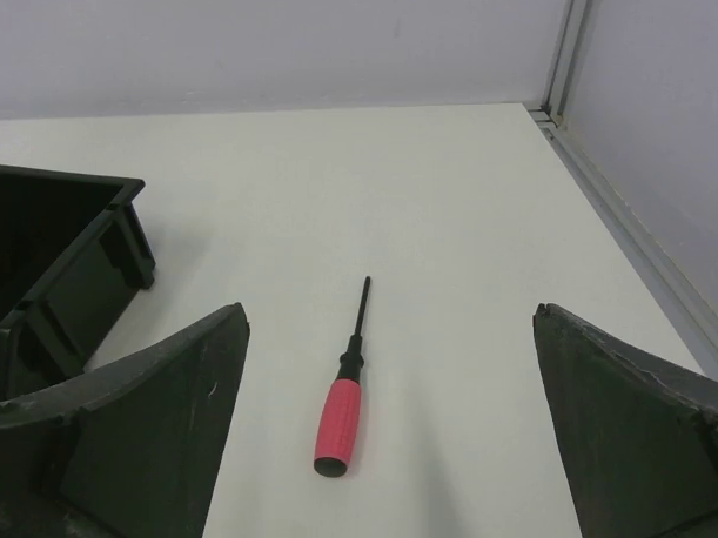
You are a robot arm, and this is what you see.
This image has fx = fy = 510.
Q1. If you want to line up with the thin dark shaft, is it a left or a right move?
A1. left

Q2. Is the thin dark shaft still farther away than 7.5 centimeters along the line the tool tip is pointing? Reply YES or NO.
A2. YES

